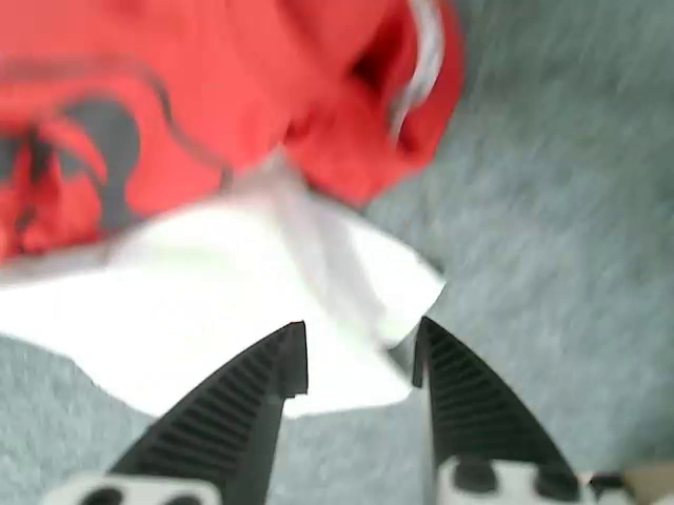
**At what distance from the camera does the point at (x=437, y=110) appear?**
Seen from the camera, the point at (x=437, y=110) lies at a depth of 19 cm.

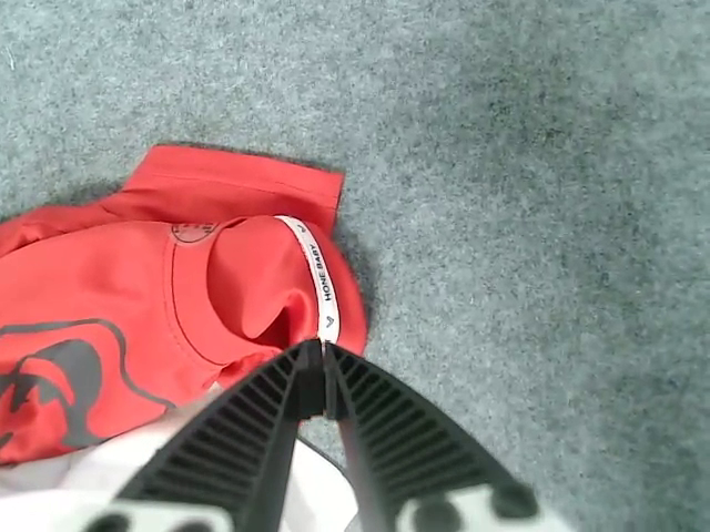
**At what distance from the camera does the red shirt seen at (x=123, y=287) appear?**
Seen from the camera, the red shirt seen at (x=123, y=287) lies at a depth of 22 cm.

